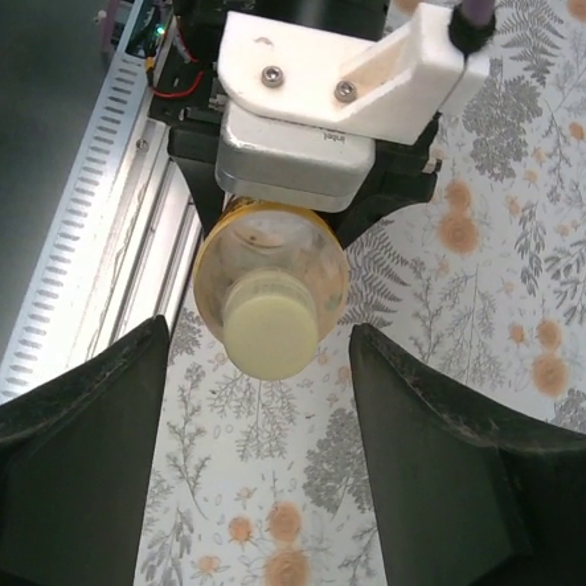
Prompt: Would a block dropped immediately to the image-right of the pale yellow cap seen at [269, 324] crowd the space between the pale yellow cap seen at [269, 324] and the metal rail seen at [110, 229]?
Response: No.

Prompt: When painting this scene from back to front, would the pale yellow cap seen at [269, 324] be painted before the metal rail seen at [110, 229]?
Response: No.

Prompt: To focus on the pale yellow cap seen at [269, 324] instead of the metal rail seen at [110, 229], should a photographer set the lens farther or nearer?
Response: Nearer.

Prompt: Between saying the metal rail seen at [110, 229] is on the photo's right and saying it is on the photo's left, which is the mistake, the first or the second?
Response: The first.

